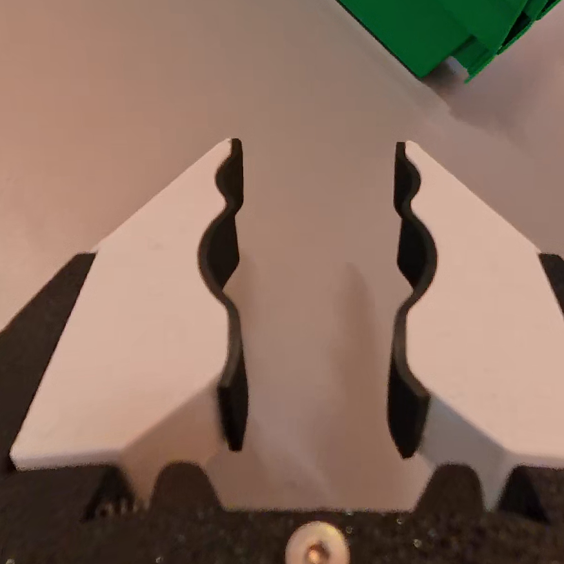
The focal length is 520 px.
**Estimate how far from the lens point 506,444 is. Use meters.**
0.066 meters, roughly.

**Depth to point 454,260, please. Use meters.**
The camera is 0.091 meters from point 454,260.

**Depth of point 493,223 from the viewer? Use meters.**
That's 0.099 meters.

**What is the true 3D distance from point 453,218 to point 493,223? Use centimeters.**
It comes to 0.8 centimeters.

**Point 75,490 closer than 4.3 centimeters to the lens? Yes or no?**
No

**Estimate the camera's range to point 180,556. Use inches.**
The camera is 2.2 inches from point 180,556.

